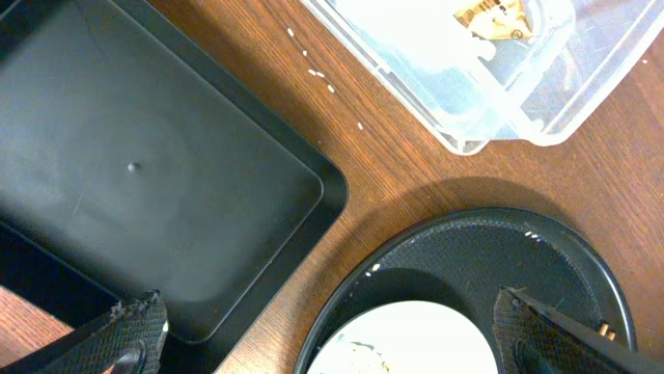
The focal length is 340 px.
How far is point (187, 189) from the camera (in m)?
0.256
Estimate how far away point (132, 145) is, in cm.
24.6
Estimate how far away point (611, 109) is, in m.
0.356
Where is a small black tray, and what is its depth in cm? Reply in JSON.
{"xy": [171, 195], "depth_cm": 25.3}
